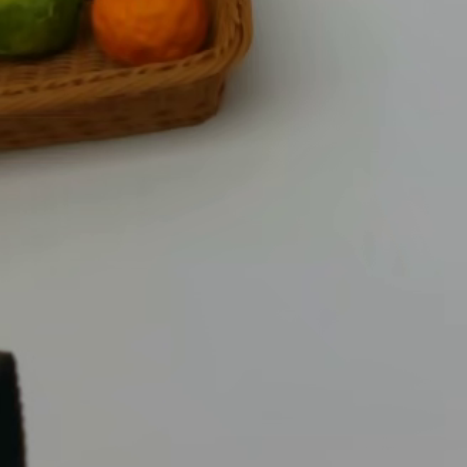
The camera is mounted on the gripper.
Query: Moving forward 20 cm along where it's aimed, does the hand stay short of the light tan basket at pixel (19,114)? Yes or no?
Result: yes
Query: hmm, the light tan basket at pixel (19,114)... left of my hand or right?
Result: left
